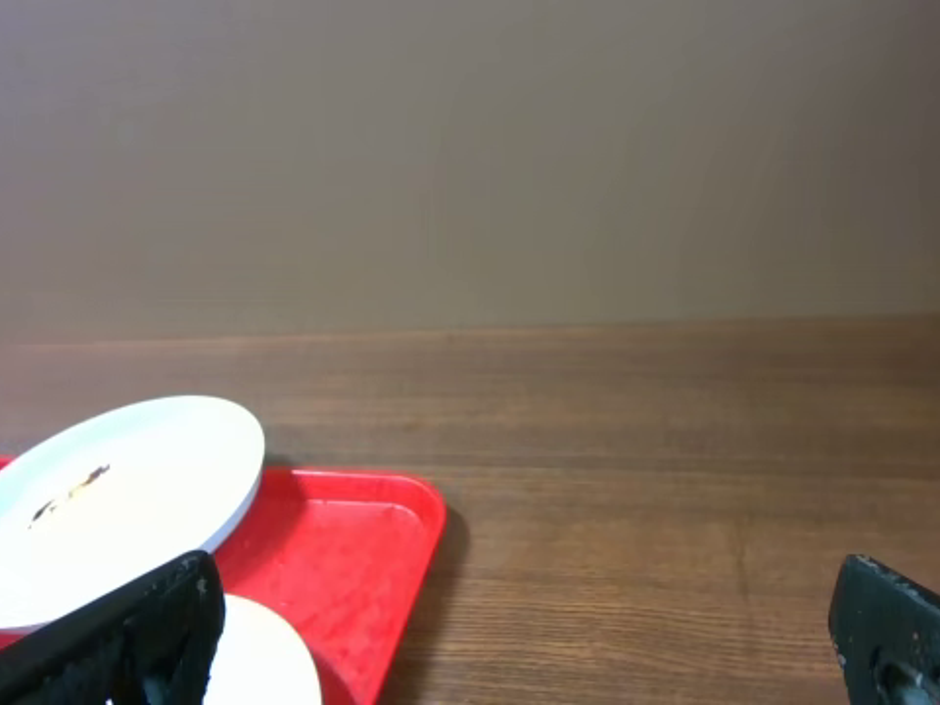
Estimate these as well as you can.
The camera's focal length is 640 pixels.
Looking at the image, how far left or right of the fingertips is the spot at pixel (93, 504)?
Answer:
left: 28.2 cm
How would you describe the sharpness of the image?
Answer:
The image is somewhat soft and lacks fine detail.
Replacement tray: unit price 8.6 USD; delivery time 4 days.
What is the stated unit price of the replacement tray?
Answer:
The stated unit price of the replacement tray is 8.6 USD.
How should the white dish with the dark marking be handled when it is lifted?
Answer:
Gently, by the rim, keeping it level
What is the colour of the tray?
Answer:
The tray is red.
